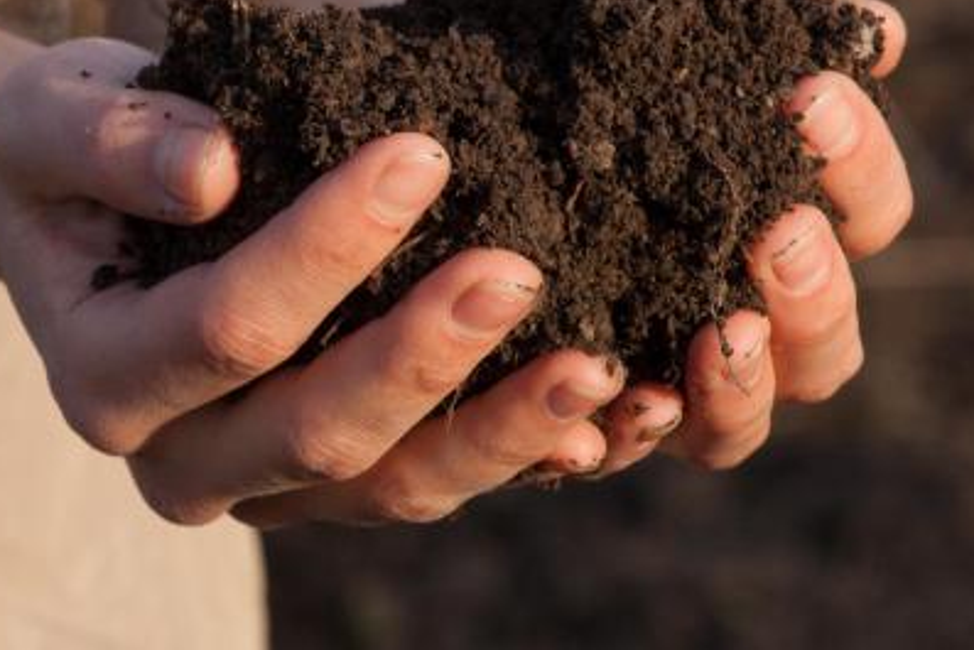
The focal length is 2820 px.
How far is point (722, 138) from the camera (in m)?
0.534
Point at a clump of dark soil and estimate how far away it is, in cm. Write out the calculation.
Position in the image: (540, 114)
Opposite edges: (143, 84), (879, 99)
Apparent size = sqrt((879 - 143)^2 + (99 - 84)^2) = 736 px
True size: about 14.0 cm
Depth = focal length * true size / apparent size = 2820 * 14.0 / 736 = 53.6 cm
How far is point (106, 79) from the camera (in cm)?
54.6
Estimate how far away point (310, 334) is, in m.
0.522
